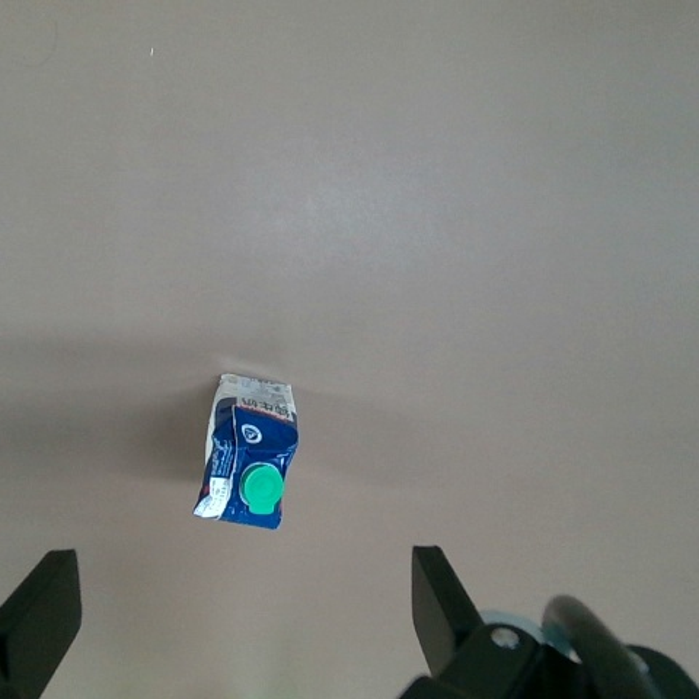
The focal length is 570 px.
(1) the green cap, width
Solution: 0.031 meters.
